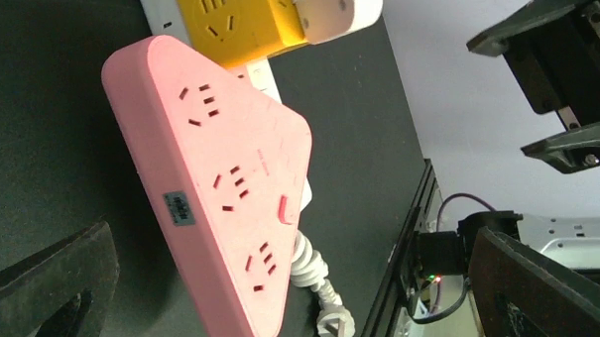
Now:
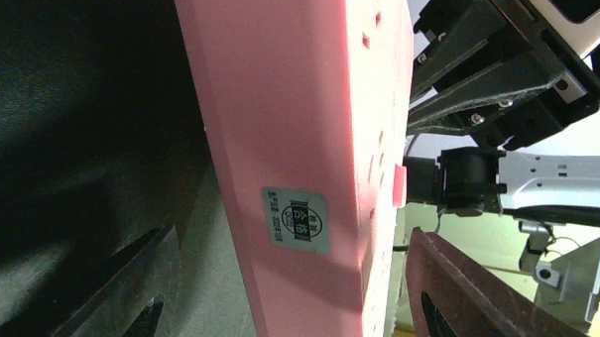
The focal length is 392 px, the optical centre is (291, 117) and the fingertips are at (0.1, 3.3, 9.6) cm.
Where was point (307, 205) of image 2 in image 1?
[179, 198]
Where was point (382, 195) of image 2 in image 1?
[246, 204]
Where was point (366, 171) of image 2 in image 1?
[210, 180]
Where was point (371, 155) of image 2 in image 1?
[217, 174]
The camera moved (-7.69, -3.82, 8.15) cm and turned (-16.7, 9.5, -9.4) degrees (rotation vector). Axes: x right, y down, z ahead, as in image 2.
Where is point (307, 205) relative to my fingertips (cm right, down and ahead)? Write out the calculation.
In image 1: (179, 198)
Lens distortion: small
Without the rotation = (179, 198) rotated by (16.7, -9.5, 9.4) degrees = (103, 58)
Shift in x = 103 − 307 = -204 px
Pixels from centre = 103 − 291 = -188 px
Depth = (focal length × move right − pixels from centre × move ahead) / shift = (392 × (-7.69) − (-188) × 8.15) / (-204) = (-3014.48 − (-1532.2)) / (-204) = -1482.28 / (-204) = 7.3 cm
Right of the camera = (x − centre x) × depth / focal length = (307 − 291) × 7.3 / 392 = 0.3 cm
Down from the camera = (y − centre y) × depth / focal length = (205 − 117) × 7.3 / 392 = 1.6 cm
Offset = (right, down, depth) − fingertips = (0.3, 1.6, 7.3) − (0.1, 3.3, 9.6) = (0.2, -1.7, -2.3) cm
Between the fingers? no
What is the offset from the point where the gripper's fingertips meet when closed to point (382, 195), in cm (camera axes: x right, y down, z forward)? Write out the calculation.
In image 1: (246, 204)
Lens distortion: small
Without the rotation = (246, 204) rotated by (16.7, -9.5, 9.4) degrees = (175, 75)
Shift in x = 175 − 382 = -207 px
Pixels from centre = 175 − 291 = -116 px
Depth = (focal length × move right − pixels from centre × move ahead) / shift = (392 × (-7.69) − (-116) × 8.15) / (-207) = (-3014.48 − (-945.4)) / (-207) = -2069.08 / (-207) = 10.0 cm
Right of the camera = (x − centre x) × depth / focal length = (382 − 291) × 10.0 / 392 = 2.3 cm
Down from the camera = (y − centre y) × depth / focal length = (195 − 117) × 10.0 / 392 = 2.0 cm
Offset = (right, down, depth) − fingertips = (2.3, 2.0, 10.0) − (0.1, 3.3, 9.6) = (2.2, -1.3, 0.4) cm
Between the fingers? maybe
